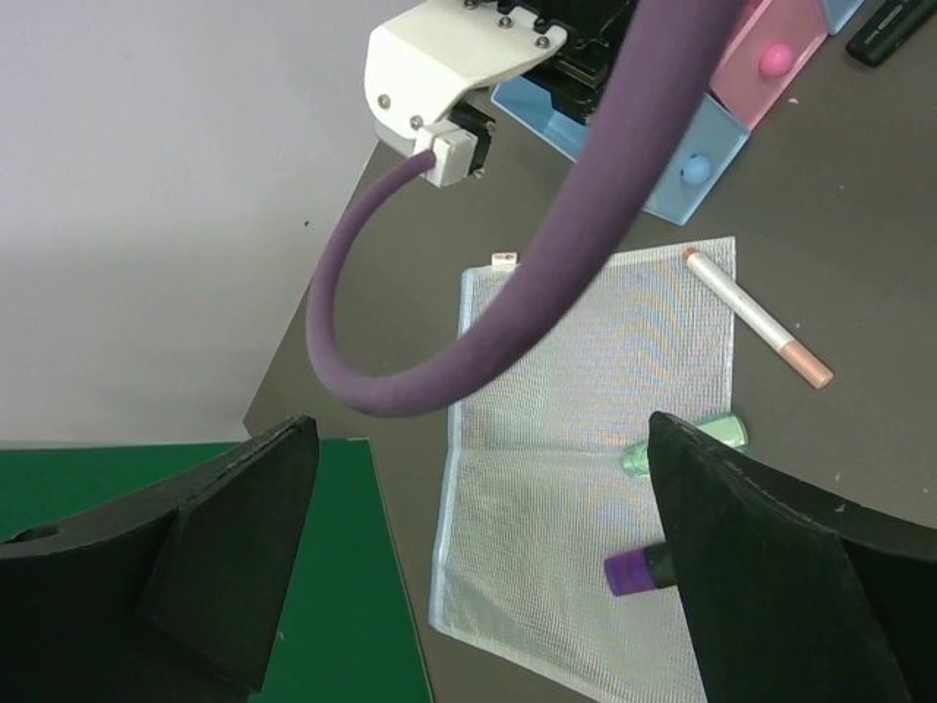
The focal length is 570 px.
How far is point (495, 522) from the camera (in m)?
0.48
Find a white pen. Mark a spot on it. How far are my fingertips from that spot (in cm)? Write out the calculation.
Where the fingertips would meet: pixel (479, 426), depth ≈ 14.9 cm
White pen: pixel (754, 315), depth ≈ 36.0 cm
Ahead = object depth - fingertip depth = 36.0 - 14.9 = 21.1 cm
Right of the fingertips ≈ 17.6 cm
Down from the fingertips ≈ -4.2 cm
Straight-line distance = √(ahead² + right² + down²) = √(21.1² + 17.6² + (-4.2)²) = 27.8 cm
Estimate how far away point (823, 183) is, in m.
0.35
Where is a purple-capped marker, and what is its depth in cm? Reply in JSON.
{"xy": [644, 568], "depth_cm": 37.7}
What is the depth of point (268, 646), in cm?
11.8
